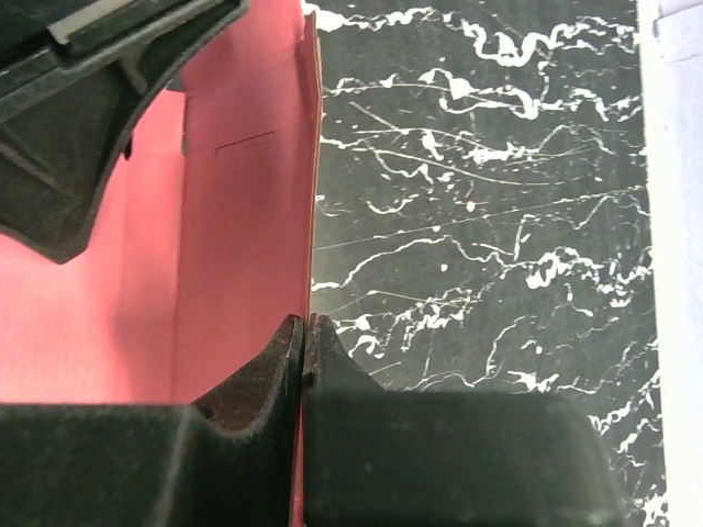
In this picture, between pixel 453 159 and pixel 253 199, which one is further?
pixel 453 159

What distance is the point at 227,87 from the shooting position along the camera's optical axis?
18.6cm

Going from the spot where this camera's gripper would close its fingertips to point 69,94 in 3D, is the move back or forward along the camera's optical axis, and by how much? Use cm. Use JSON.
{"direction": "back", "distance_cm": 2.2}

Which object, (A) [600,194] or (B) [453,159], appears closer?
(B) [453,159]

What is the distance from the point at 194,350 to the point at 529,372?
28.1 centimetres

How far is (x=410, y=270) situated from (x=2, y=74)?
0.238 meters

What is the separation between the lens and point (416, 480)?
30mm

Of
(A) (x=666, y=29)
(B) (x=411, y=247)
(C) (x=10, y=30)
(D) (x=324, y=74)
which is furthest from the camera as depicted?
(A) (x=666, y=29)

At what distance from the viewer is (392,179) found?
0.294 meters

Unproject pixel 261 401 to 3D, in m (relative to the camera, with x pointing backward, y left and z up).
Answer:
(-0.077, 0.015, -0.023)

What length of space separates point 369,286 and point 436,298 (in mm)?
56

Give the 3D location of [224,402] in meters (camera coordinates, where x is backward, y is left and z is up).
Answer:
(-0.077, 0.021, -0.023)

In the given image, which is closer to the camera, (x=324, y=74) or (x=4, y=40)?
(x=4, y=40)

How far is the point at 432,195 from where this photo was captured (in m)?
0.314

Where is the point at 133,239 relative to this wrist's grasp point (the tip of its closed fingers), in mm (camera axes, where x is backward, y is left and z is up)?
(-51, 79, 29)

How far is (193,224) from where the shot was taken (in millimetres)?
201

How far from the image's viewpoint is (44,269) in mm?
182

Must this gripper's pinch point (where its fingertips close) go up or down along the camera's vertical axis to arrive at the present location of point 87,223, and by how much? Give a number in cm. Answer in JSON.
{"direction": "up", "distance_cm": 3.4}

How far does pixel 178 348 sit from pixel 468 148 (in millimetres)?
233

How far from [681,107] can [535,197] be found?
8.55 inches

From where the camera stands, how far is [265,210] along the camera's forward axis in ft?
0.560

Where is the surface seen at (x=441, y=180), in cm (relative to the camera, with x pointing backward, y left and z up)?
(-31.8, -5.9, 5.5)

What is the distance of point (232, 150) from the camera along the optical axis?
18.6cm

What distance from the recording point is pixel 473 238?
338 millimetres

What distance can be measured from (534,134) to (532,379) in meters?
0.191

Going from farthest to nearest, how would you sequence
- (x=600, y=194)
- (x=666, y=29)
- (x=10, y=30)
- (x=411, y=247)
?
(x=666, y=29)
(x=600, y=194)
(x=411, y=247)
(x=10, y=30)

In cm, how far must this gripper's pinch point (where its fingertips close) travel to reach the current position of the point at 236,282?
4.3
